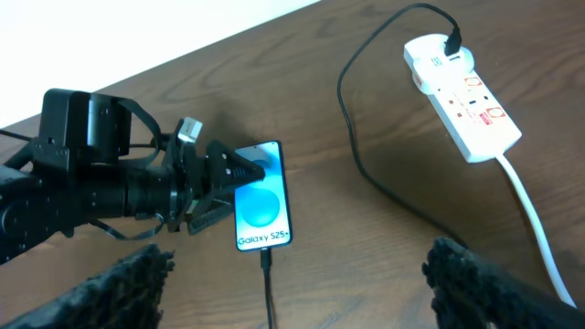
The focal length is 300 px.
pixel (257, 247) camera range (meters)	0.393
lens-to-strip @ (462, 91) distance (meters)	0.383
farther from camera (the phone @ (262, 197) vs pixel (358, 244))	phone @ (262, 197)
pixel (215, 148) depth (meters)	0.345
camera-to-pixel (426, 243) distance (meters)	0.341
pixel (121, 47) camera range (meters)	0.574
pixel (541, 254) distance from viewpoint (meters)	0.305
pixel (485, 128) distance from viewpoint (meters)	0.354
